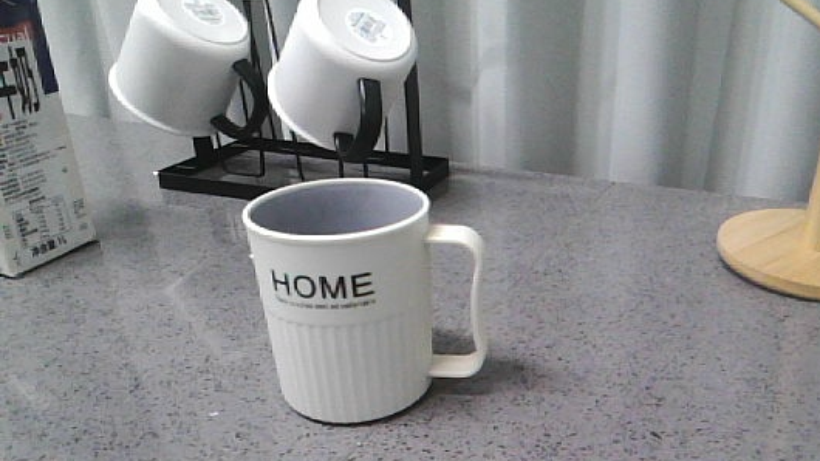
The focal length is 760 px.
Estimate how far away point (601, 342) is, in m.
0.43
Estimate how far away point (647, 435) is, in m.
0.35
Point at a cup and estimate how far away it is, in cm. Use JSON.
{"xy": [348, 302], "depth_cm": 32.7}
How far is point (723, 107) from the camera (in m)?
0.69
